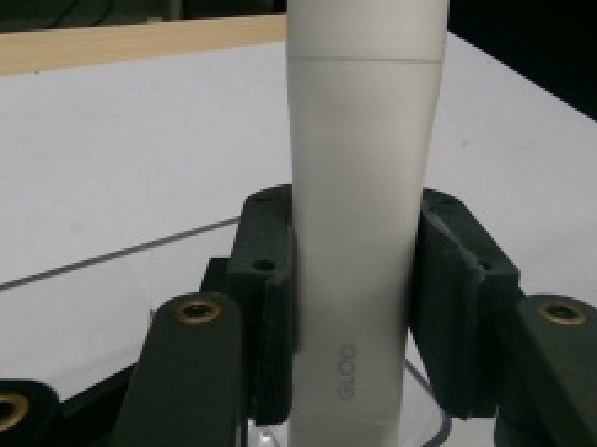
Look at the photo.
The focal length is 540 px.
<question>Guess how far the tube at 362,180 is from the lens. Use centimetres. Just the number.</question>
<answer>8.2</answer>
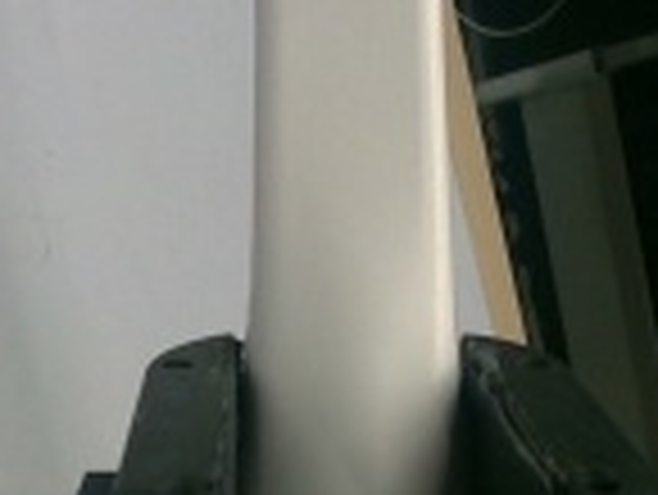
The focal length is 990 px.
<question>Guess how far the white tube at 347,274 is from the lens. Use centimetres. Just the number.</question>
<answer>8.5</answer>
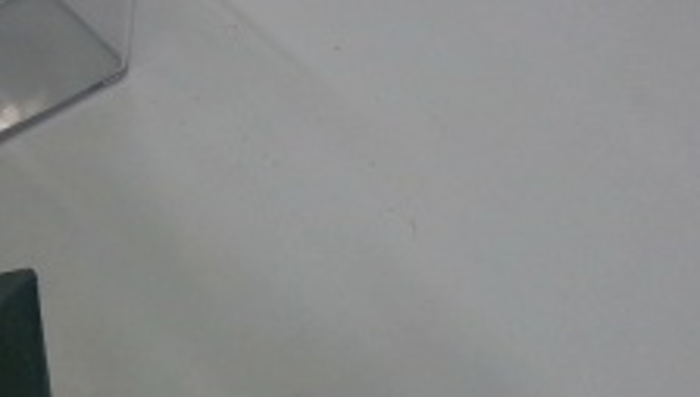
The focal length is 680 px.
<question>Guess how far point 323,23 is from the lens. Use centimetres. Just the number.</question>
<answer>23.7</answer>
